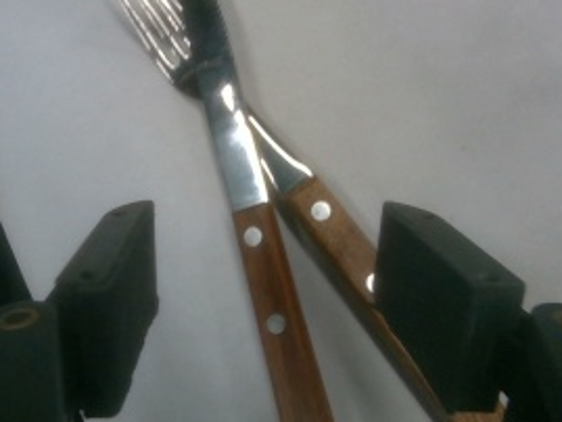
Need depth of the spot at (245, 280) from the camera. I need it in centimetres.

15.2 cm

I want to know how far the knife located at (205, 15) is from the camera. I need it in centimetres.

15.8 cm

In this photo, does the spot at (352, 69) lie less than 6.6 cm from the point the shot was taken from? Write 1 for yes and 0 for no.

0

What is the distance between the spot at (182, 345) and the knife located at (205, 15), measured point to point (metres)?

0.115 m

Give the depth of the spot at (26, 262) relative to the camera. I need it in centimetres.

15.4 cm

